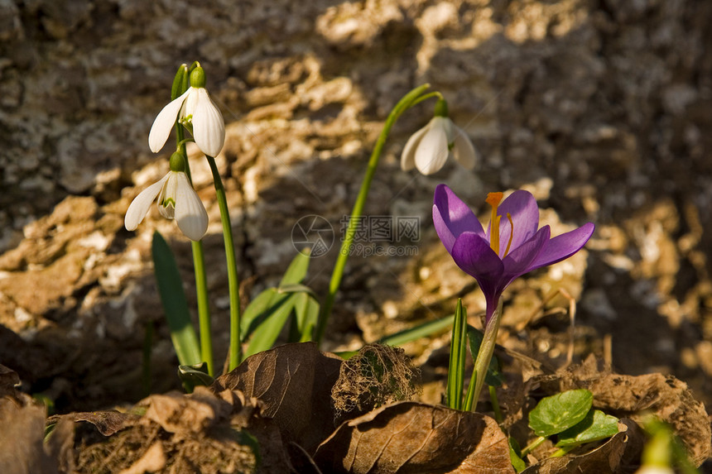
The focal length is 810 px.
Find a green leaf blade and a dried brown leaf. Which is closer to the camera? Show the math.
Green leaf blade: at (174, 302), depth ≈ 31.7 cm
Dried brown leaf: at (290, 389), depth ≈ 24.3 cm
Comparison: 24.3 < 31.7
Closer to the camera: dried brown leaf
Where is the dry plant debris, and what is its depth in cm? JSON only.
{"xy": [373, 380], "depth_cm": 24.2}
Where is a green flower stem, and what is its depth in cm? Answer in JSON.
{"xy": [359, 208], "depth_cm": 32.0}
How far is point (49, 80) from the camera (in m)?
0.359
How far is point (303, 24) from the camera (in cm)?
39.1
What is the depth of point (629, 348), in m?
0.423
